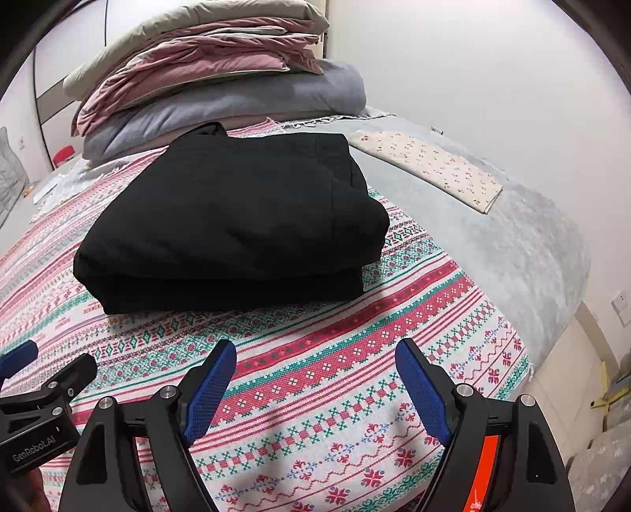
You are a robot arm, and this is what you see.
Work out how far the spot at 511,354 is from the camera's viewpoint.
177 millimeters
What is the distance between the camera and the spot at 236,336?
189 millimeters
Could you check if the spot at 275,292 is closer to the camera than 100 millimeters?
No
Which is further off, the spot at 511,299 or the spot at 451,195?
The spot at 451,195
Can you tell me which is farther away, the spot at 302,99 or the spot at 485,188?
The spot at 302,99
What's the length of the vector from the spot at 451,195 to the spot at 236,336?
384 millimeters
